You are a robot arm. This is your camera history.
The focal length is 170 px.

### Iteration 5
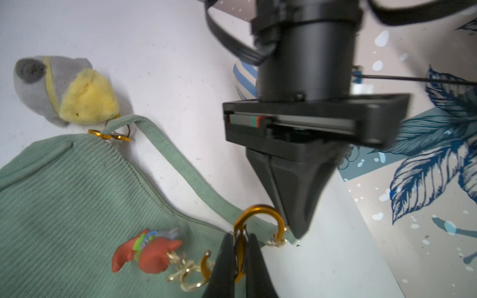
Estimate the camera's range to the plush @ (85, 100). Approximately 18.0 centimeters.
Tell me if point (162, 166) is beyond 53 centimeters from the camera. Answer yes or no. no
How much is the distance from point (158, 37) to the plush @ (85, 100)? ~22.1 centimeters

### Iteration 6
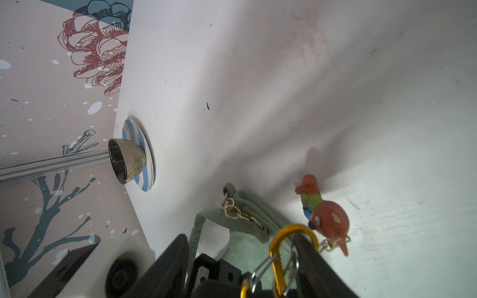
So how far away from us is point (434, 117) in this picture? Looks like 11.5 centimeters.
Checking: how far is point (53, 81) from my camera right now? Estimated at 42.9 centimeters.

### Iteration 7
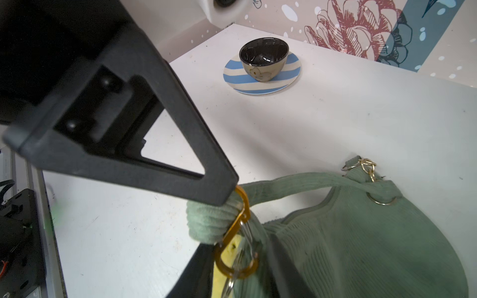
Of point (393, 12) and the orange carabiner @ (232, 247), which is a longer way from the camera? Point (393, 12) is more distant.
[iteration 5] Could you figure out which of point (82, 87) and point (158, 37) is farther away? Farther: point (158, 37)

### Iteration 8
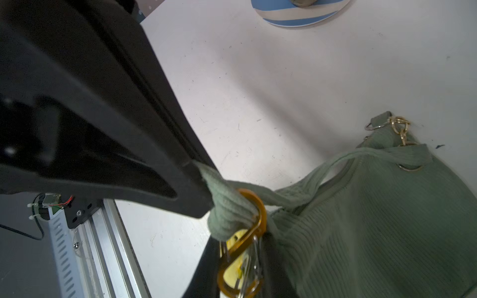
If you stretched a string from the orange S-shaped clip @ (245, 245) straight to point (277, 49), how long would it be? They're about 32.3 centimeters apart.
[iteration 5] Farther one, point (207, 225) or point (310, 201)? It's point (207, 225).
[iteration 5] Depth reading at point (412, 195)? Point (412, 195) sits about 43.5 centimeters away.
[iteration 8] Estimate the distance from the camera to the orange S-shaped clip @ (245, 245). The orange S-shaped clip @ (245, 245) sits about 8.0 centimeters away.
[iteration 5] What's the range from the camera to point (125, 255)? Maybe 16.0 centimeters.
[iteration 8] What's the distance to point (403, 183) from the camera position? I'd estimate 19.6 centimeters.
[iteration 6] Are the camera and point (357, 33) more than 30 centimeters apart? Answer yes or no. no
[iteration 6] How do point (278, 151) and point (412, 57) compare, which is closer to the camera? Point (412, 57), by the look of it.
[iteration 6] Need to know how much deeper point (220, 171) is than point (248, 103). 6.3 centimeters farther.
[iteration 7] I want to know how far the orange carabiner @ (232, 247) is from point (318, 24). Looks like 60.1 centimeters.
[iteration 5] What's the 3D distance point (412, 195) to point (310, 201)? The distance is about 50.3 centimeters.
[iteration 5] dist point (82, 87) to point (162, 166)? Roughly 11.9 centimeters in a straight line.
